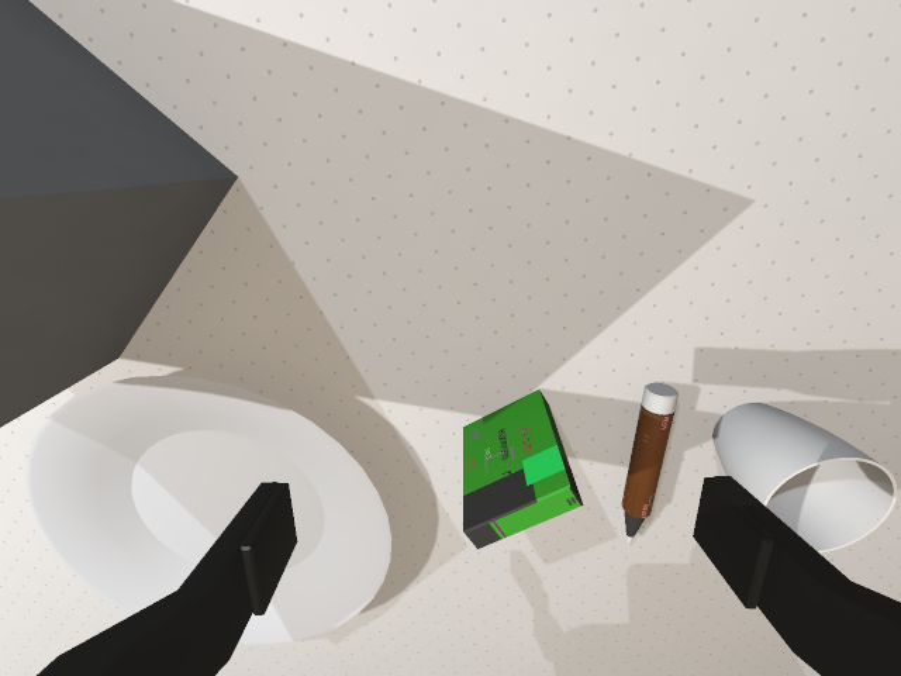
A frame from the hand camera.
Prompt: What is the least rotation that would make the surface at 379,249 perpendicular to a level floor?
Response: 90 deg

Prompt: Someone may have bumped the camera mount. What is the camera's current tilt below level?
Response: 67 deg

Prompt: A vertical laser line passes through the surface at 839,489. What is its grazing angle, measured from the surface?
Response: 6 deg

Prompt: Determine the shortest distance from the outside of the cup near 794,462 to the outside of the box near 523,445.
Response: 8.3 cm

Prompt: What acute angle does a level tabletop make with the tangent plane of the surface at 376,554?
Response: 24 deg

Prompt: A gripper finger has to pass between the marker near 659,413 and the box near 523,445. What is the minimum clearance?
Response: 4.6 cm

